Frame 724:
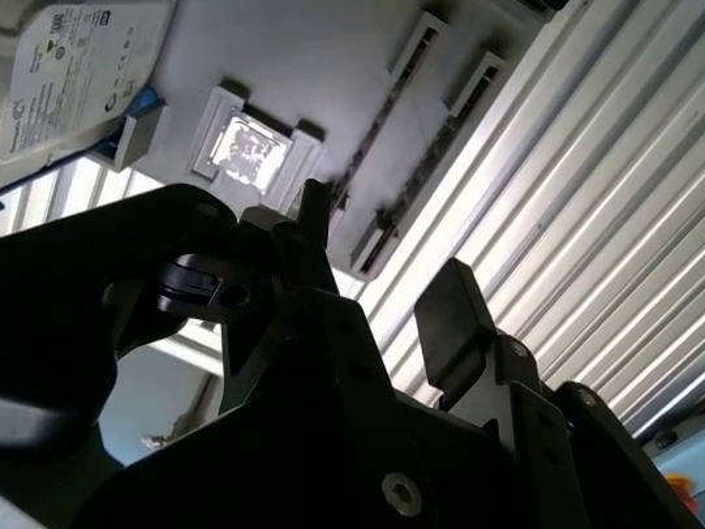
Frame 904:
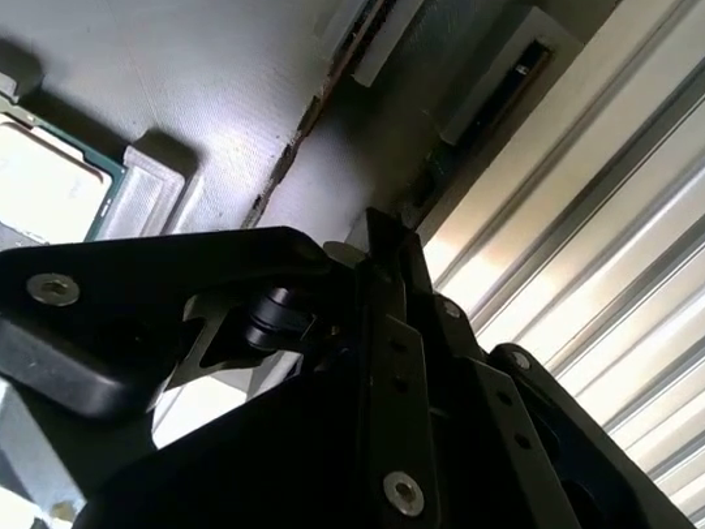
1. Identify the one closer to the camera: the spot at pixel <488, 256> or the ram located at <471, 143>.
The ram located at <471, 143> is in front.
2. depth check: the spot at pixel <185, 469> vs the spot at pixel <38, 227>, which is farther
The spot at pixel <38, 227> is farther.
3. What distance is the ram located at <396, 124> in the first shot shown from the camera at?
It's roughly 0.288 metres from the lens.
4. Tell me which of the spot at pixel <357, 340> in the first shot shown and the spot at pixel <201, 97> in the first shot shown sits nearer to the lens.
Going with the spot at pixel <357, 340> in the first shot shown.
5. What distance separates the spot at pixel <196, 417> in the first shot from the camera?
0.550 metres, roughly.
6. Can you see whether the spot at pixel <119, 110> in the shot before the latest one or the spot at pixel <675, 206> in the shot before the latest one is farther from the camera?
The spot at pixel <675, 206> in the shot before the latest one is farther.
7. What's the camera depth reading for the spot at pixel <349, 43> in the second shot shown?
Roughly 0.133 metres.
